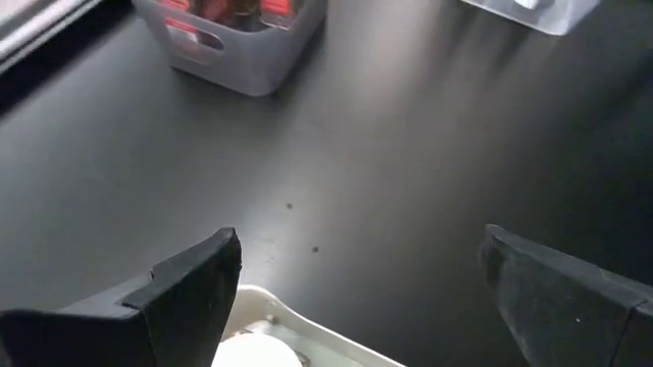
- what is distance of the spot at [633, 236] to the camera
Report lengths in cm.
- Around 30.9 cm
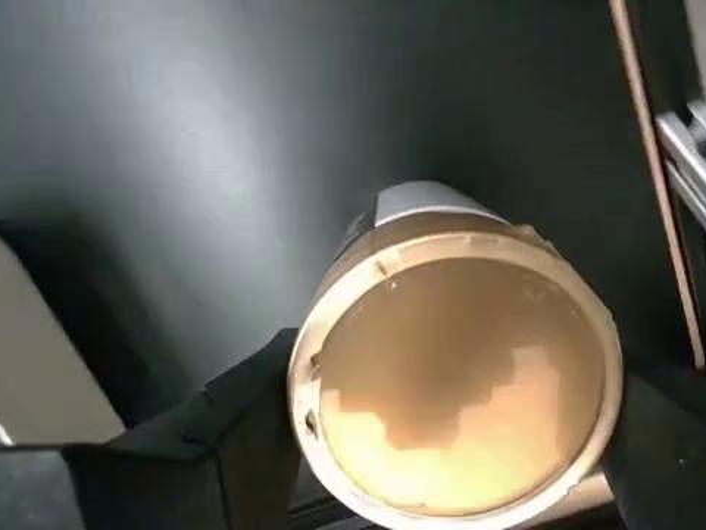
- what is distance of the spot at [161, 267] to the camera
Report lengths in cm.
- Around 20.0 cm
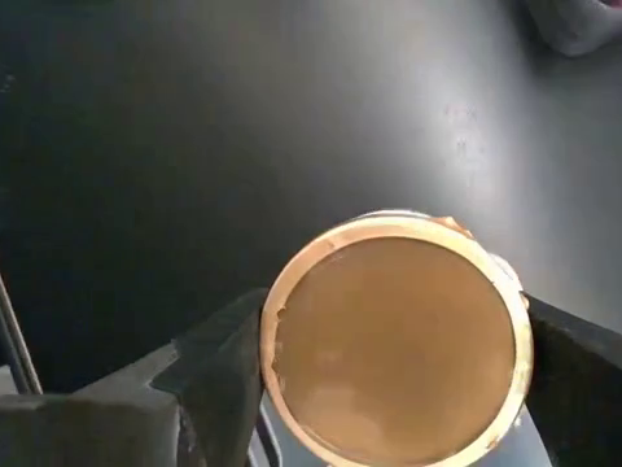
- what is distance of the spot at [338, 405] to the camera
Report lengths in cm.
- Around 9.5 cm
